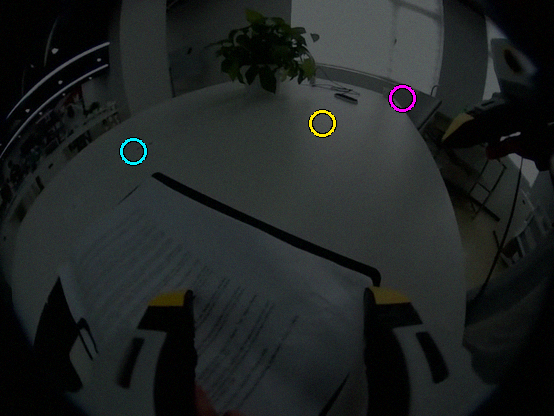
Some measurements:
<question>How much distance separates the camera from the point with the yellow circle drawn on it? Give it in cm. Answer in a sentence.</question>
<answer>Seen from the camera, the point with the yellow circle drawn on it lies at a depth of 38cm.</answer>
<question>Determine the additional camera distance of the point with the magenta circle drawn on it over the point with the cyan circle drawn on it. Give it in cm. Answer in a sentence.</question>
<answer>How much farther the point with the magenta circle drawn on it is than the point with the cyan circle drawn on it from the camera: 110cm.</answer>
